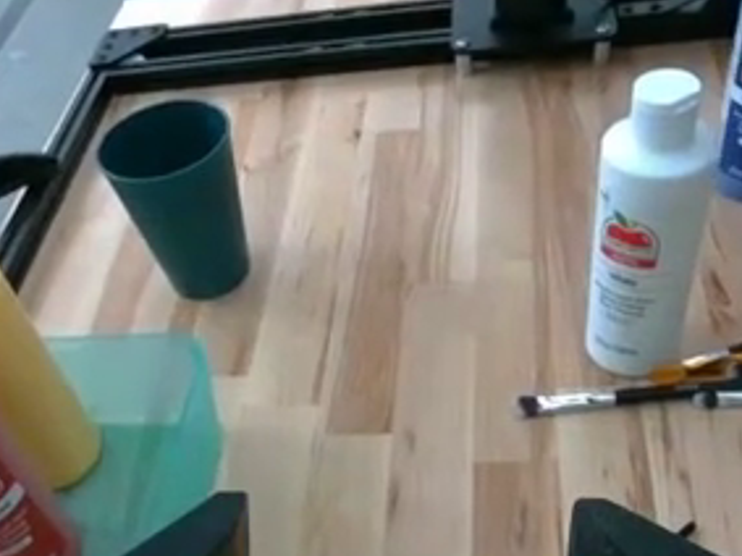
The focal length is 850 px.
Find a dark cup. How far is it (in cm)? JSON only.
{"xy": [166, 148], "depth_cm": 53.7}
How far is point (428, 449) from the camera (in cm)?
45.4
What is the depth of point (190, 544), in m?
0.09
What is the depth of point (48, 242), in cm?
62.7
